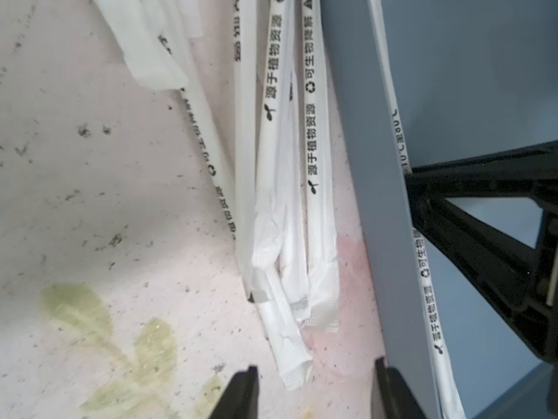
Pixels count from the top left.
The depth of pixel [282, 141] is 0.154 m.
The distance from the camera to pixel [59, 227] comes out to 0.137 m.
The camera is separated from pixel [161, 410] by 0.160 m.
Relative to the camera, pixel [78, 113] sits at a depth of 0.133 m.
From where the picture was taken, pixel [181, 356] is about 0.159 m away.
From pixel [161, 410] to pixel [181, 356] it is 0.019 m.
The estimated depth of pixel [121, 25] from the camera is 0.130 m.
